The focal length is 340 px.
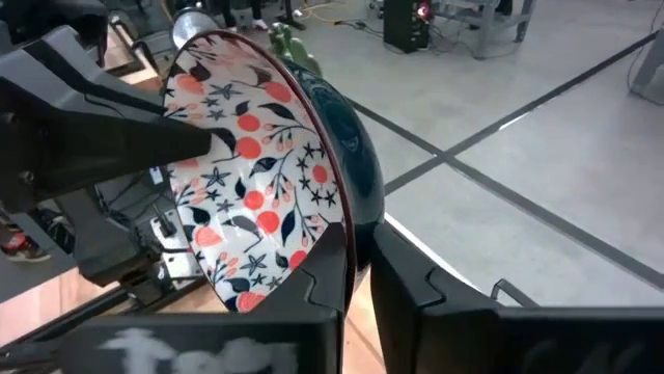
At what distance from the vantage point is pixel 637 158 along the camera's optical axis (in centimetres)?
168.9

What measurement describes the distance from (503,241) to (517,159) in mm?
584

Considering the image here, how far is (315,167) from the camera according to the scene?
15.7 cm

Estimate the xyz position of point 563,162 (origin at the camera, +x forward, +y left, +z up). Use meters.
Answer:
(1.741, -1.210, 0.126)

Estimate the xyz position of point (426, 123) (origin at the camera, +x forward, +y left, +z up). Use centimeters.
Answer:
(215.7, -61.1, 40.7)

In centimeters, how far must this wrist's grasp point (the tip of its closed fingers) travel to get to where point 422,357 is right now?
4.9

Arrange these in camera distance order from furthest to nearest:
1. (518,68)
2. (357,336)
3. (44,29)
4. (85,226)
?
(518,68) > (357,336) > (85,226) > (44,29)

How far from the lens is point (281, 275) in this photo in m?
0.16

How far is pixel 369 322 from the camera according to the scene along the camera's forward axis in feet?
1.56

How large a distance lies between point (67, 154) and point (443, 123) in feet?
7.23

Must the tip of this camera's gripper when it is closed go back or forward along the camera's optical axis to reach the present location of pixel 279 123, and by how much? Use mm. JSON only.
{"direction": "forward", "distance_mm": 46}

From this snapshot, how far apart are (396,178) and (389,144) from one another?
302 millimetres

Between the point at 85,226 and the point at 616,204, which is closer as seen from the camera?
the point at 85,226

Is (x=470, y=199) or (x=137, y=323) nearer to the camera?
(x=137, y=323)

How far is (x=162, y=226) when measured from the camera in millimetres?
621

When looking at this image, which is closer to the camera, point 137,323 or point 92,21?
point 137,323

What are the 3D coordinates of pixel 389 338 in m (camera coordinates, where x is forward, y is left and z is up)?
(0.082, -0.014, -0.037)

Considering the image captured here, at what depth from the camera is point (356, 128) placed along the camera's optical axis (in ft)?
0.35

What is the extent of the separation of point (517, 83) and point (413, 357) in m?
2.75

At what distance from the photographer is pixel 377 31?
11.234 feet

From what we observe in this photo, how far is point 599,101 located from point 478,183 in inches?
44.33

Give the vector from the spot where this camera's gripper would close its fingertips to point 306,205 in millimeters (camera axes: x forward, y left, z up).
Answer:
(53, 22, 10)

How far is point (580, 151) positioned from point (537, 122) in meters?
0.32

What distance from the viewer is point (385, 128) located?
2.17 metres

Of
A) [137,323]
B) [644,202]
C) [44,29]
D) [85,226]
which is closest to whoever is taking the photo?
[137,323]

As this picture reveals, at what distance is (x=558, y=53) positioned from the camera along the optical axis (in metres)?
2.61

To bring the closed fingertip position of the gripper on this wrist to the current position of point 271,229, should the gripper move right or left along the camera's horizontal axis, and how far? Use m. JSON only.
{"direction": "left", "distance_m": 0.041}
